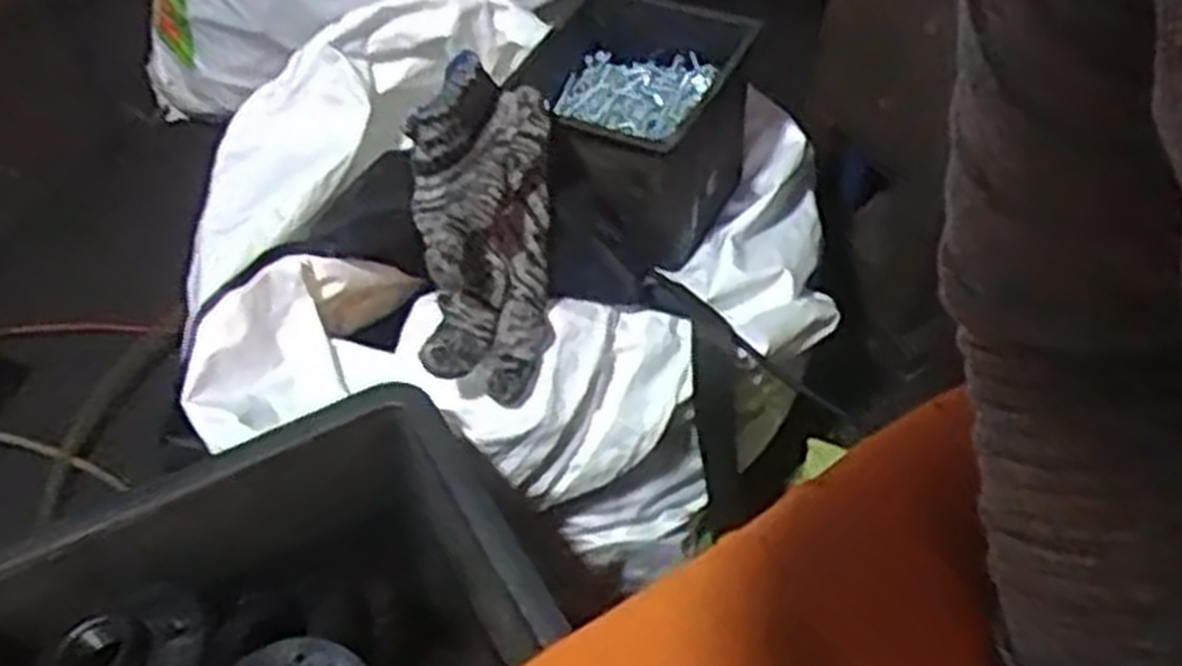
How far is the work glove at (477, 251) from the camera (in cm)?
62.4
